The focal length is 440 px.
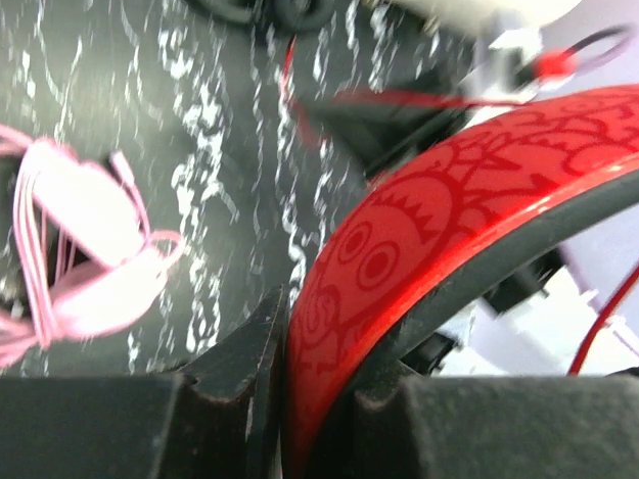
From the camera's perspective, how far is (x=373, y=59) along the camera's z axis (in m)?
0.614

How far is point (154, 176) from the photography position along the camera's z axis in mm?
444

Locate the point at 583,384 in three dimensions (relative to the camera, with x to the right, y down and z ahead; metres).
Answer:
(0.021, 0.012, 0.036)

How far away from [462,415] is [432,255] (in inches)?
1.53

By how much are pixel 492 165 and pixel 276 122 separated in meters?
0.476

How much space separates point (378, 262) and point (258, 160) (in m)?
0.458

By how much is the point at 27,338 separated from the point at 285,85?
1.231ft

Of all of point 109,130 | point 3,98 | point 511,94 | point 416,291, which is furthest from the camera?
point 109,130

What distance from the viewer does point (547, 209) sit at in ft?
0.213

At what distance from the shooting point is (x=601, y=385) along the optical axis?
0.036 metres

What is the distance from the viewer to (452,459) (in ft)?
0.101

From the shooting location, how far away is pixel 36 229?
1.036ft

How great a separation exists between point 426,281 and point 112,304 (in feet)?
1.067

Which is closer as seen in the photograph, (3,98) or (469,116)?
(469,116)

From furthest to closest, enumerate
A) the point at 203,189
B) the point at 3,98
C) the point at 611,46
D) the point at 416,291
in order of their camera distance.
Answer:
the point at 611,46 > the point at 203,189 > the point at 3,98 > the point at 416,291

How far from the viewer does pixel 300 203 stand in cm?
56.7

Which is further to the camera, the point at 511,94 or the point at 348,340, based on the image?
the point at 511,94

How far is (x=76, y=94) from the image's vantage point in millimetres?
390

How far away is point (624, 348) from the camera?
0.386 m

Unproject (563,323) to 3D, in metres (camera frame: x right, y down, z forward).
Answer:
(0.217, 0.075, 0.394)

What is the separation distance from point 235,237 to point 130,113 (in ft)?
0.568

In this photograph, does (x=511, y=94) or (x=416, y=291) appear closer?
(x=416, y=291)

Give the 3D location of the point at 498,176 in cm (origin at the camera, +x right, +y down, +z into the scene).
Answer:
(2.9, -1.0, 7.3)
